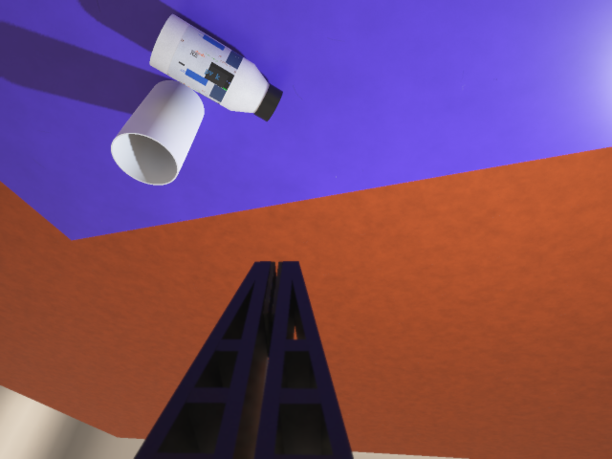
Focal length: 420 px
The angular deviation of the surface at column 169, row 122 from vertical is 2 degrees.
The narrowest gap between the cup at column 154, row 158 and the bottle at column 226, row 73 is 2.2cm.
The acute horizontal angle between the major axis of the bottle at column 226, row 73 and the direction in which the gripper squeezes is 33 degrees.
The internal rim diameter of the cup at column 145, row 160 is 5.5cm.
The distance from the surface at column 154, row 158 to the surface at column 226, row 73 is 11.6cm.
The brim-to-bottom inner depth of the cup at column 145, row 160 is 7.7cm.
